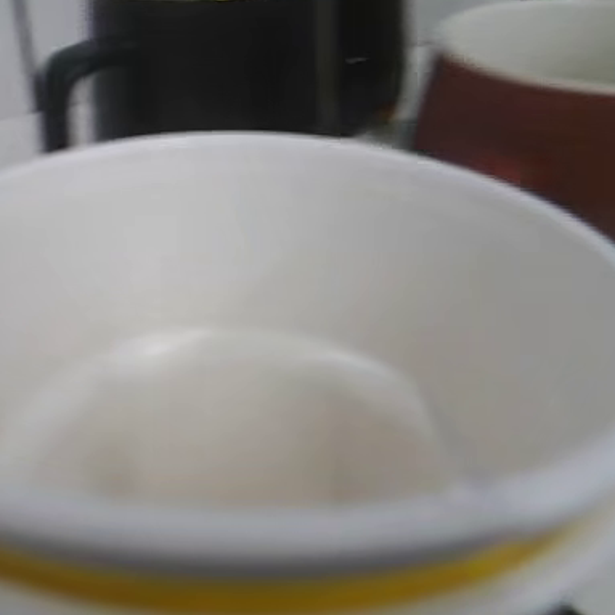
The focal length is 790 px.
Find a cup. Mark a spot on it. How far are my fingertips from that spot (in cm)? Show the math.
Where the fingertips would meet: pixel (227, 510), depth ≈ 12.0 cm
Cup: pixel (214, 39), depth ≈ 23.7 cm
Forward = object depth − fingertip depth = 23.7 − 12.0 = 11.7 cm
Right of the fingertips ≈ -0.2 cm
Down from the fingertips ≈ -11.0 cm
Total distance = √(forward² + right² + down²) = √(11.7² + (-0.2)² + (-11.0)²) = 16.1 cm
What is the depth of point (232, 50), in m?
0.240
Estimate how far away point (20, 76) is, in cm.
40.3
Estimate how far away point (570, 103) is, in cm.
16.0
